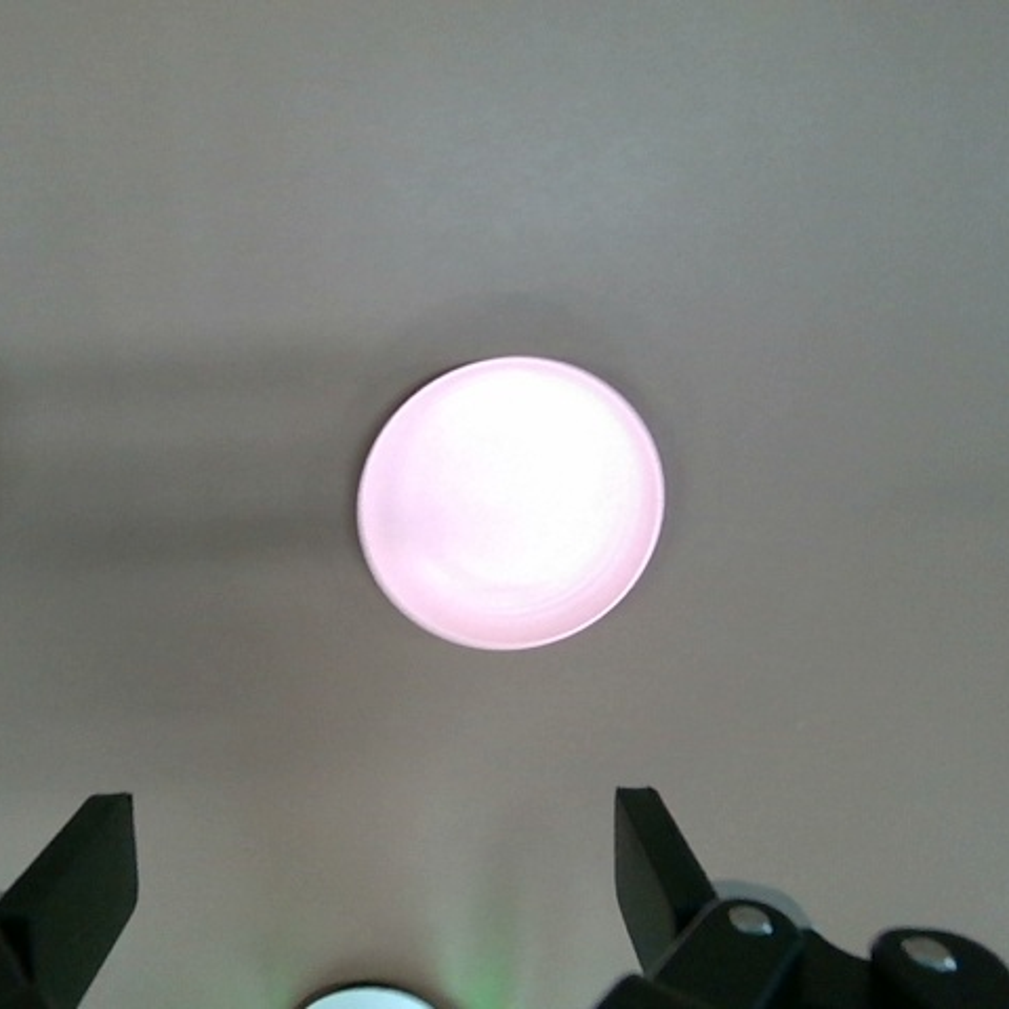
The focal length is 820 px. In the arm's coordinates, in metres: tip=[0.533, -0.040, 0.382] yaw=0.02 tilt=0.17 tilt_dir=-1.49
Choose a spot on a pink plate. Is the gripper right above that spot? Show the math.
Pink plate: at (511, 484)
Going straight down, the gripper lands at: (400, 438)
Gap right in the image ≈ 0.072 m
Gap up in the image ≈ -0.033 m
Image right, in the arm's axes = (cos(yaw), sin(yaw)) = (cos(0.02), sin(0.02)) = (1.000, 0.020)
Image up, in the arm's axes = (-sin(yaw), cos(yaw)) = (-0.020, 1.000)
Move = gap right · image right + gap up · image up = 0.072 · (1.000, 0.020) + (-0.033) · (-0.020, 1.000) = (0.073, -0.032) m
Target = tip + move = (0.533, -0.040) + (0.073, -0.032) = (0.606, -0.072) m
Distance to move = √(0.073² + (-0.032)²) = 0.080 m
Lined up (within 0.02 m)? 0.080 ≥ 0.02, so no
